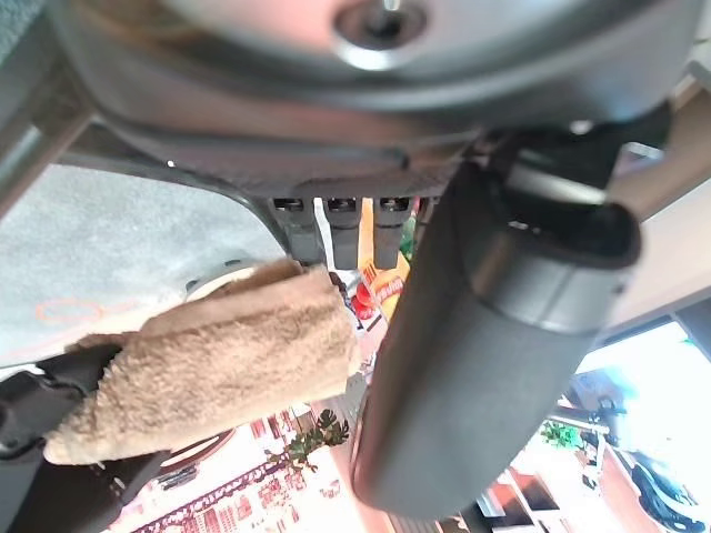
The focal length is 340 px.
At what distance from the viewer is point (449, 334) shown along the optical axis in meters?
0.064

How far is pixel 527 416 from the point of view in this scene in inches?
2.72

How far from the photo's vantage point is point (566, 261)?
5.1 cm

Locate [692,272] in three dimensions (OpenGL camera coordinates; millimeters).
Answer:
(973, 38, -1012)

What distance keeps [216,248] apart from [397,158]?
105.6 cm

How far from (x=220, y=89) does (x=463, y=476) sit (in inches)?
3.63

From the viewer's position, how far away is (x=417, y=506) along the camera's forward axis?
0.293 ft

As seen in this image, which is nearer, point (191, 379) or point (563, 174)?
point (563, 174)

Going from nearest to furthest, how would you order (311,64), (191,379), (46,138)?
1. (311,64)
2. (191,379)
3. (46,138)

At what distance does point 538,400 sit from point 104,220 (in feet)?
3.240

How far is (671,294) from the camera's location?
1.066m

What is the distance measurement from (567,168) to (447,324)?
0.107 ft

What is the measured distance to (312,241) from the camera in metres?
0.150

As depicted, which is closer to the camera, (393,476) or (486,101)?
(486,101)

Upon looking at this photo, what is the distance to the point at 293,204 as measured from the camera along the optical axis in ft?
0.401

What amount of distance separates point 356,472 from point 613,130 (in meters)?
0.099

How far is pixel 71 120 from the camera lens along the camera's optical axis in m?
0.242

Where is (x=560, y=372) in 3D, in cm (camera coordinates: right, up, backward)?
(3.5, -1.6, -6.2)

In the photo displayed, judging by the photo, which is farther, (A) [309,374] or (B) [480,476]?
(A) [309,374]

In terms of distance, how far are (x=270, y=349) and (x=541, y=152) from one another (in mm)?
160

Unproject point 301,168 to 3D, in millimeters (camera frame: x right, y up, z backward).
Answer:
(-15, 25, -72)

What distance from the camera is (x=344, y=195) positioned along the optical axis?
0.090 m

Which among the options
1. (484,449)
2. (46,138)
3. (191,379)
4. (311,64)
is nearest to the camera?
(311,64)
